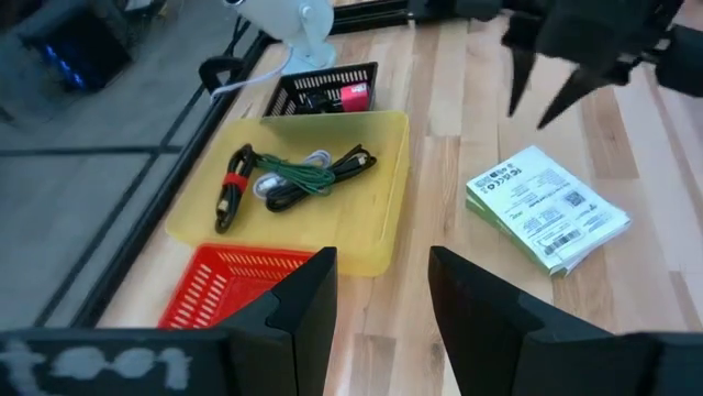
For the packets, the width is 4.7 in.
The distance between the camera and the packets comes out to 12.9 in.
